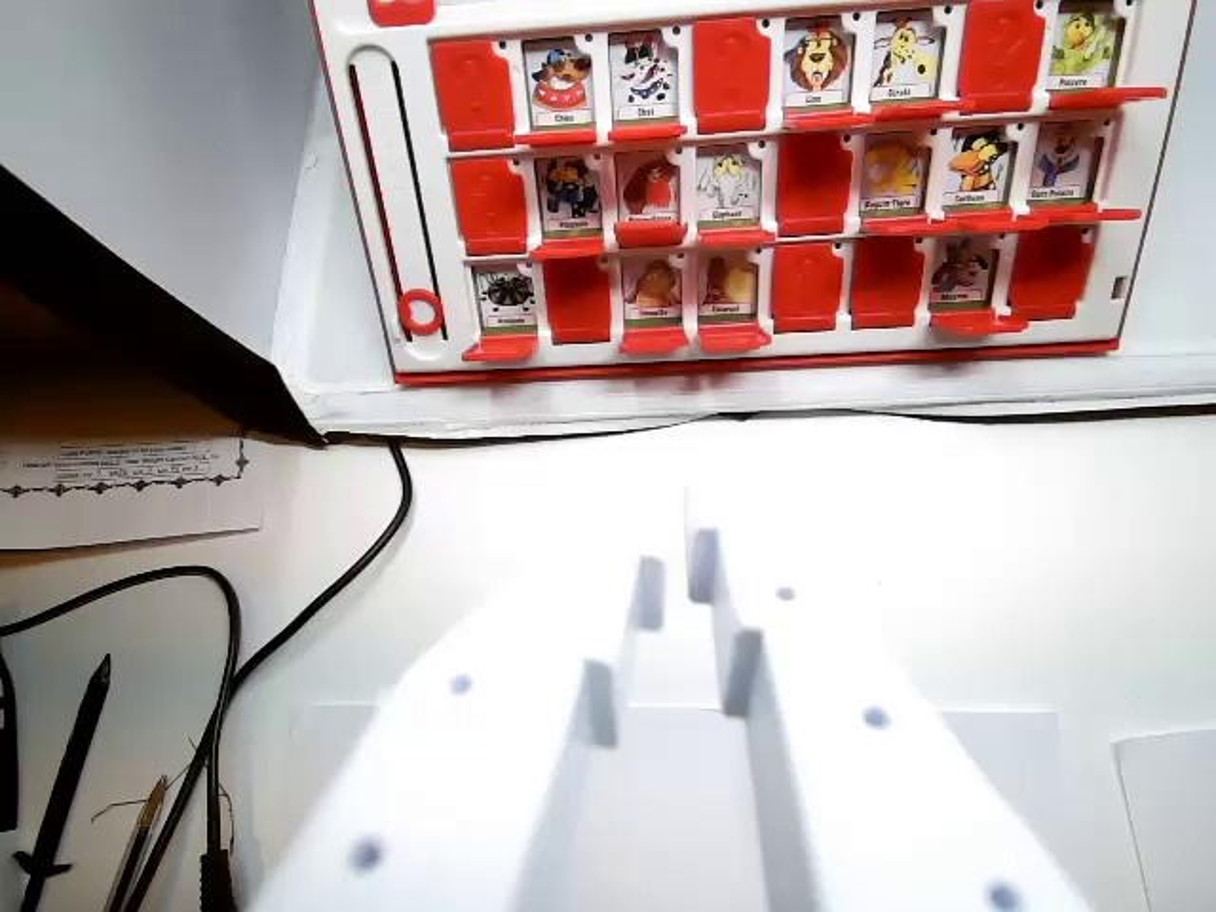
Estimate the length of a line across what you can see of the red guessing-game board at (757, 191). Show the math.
Real size ≈ 31.6 cm
Edges: (352, 191), (1156, 191)
Apparent size = 1156 - 352 = 804 px
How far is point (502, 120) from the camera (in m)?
0.253
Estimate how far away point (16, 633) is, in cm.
29.1
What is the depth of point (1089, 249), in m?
0.265
